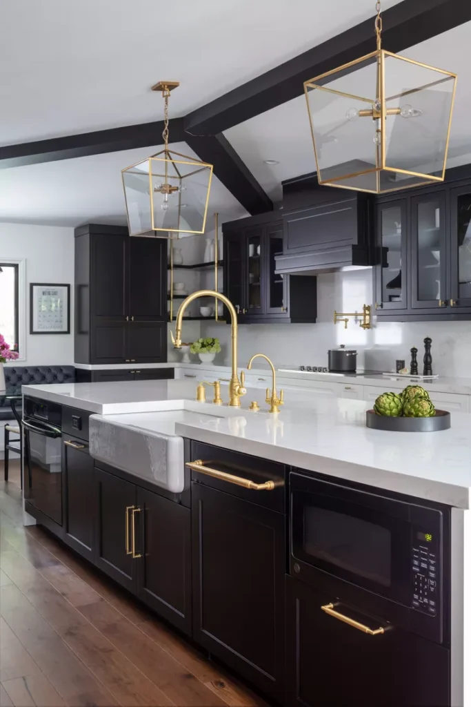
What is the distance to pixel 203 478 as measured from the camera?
240cm

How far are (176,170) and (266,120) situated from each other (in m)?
1.17

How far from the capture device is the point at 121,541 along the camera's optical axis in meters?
3.03

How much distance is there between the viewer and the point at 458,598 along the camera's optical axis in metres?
1.46

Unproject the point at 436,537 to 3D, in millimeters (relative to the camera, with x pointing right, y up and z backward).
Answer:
(460, -421, -1508)

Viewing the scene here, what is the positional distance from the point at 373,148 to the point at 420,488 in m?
1.00

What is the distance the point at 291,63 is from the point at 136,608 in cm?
286

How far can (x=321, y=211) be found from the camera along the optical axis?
5582mm

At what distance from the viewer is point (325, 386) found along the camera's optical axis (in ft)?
17.9

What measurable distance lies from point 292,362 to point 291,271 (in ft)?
3.79

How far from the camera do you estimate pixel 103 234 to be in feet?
24.4

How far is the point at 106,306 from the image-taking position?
24.5 feet

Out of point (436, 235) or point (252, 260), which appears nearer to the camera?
point (436, 235)

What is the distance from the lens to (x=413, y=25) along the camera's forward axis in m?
2.87

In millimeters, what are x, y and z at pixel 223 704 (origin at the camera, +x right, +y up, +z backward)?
(-42, -1180, -2215)

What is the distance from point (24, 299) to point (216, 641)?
593 centimetres

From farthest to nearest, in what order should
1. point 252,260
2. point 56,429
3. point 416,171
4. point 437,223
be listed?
point 252,260, point 437,223, point 56,429, point 416,171

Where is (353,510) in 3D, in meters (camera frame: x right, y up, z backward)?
(0.31, -0.41, -1.73)

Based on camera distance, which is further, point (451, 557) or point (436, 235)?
point (436, 235)

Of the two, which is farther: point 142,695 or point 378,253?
point 378,253

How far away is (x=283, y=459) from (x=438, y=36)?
229 cm

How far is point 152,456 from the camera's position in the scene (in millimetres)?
2586

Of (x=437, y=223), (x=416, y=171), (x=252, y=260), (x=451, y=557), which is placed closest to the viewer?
(x=451, y=557)
